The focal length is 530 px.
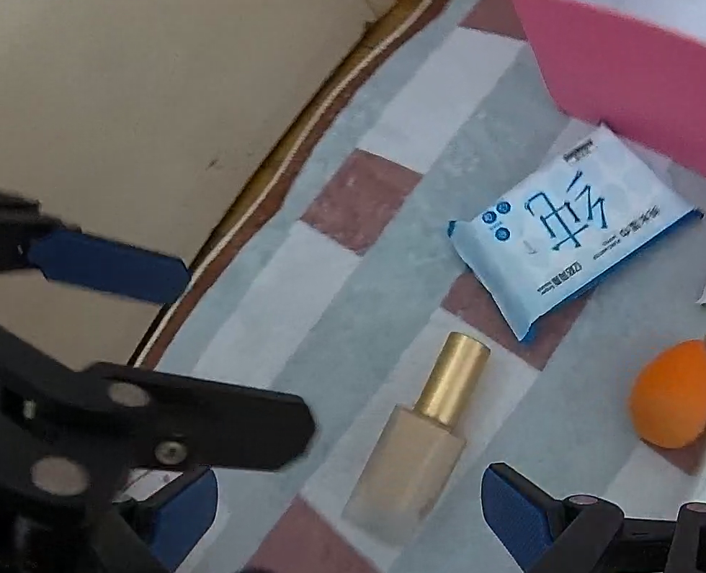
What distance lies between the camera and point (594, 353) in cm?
25.1

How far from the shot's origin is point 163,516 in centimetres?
9.4

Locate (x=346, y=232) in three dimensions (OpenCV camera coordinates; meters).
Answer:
(-0.005, -0.037, 0.359)

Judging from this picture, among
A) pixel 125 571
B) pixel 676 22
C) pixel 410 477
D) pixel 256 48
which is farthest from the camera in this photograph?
pixel 256 48

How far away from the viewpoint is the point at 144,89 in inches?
13.02

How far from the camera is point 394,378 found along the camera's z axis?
0.988 ft

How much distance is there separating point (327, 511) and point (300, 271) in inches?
6.34

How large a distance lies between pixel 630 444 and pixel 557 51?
206 millimetres

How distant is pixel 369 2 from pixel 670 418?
15.51 inches

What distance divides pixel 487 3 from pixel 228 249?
290 mm

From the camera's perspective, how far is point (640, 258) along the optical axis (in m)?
0.26

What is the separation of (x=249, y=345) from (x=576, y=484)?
231 mm

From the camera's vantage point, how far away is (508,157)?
1.049ft

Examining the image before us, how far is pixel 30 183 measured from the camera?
0.996 ft

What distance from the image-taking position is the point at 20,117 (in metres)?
0.28

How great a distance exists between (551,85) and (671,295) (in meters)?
0.14

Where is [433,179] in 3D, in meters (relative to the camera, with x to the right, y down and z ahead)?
(0.052, -0.070, 0.341)

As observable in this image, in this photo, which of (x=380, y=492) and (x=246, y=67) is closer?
(x=380, y=492)

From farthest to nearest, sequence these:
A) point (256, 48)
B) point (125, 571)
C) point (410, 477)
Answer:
point (256, 48) → point (410, 477) → point (125, 571)

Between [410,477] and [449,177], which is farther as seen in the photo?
[449,177]

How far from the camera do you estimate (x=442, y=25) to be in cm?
39.7

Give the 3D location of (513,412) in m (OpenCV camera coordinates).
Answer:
(0.082, 0.063, 0.261)

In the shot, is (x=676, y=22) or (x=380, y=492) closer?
(x=380, y=492)
